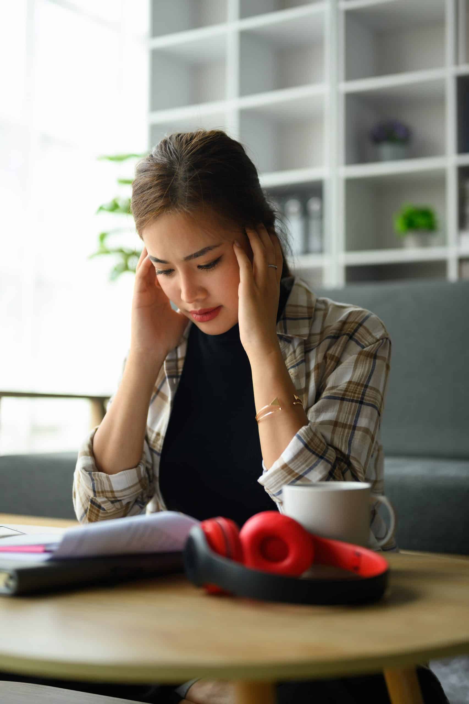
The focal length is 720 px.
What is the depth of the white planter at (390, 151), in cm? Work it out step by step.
Opposite edges: (377, 152), (408, 150)
True span: about 14.8 cm
Span in pixels = sqrt((408 - 377)^2 + (152 - 150)^2) = 31 px
Distance = focal length * true span / span in pixels = 720 * 14.8 / 31 = 343.7 cm
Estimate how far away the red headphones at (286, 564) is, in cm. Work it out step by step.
Opposite edges: (184, 551), (388, 566)
True span: about 17.2 cm
Span in pixels = sqrt((388 - 184)^2 + (566 - 551)^2) = 205 px
Distance = focal length * true span / span in pixels = 720 * 17.2 / 205 = 60.4 cm
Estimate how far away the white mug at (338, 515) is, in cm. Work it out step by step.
Opposite edges: (282, 500), (395, 519)
True span: about 10.6 cm
Span in pixels = sqrt((395 - 282)^2 + (519 - 500)^2) = 115 px
Distance = focal length * true span / span in pixels = 720 * 10.6 / 115 = 66.4 cm
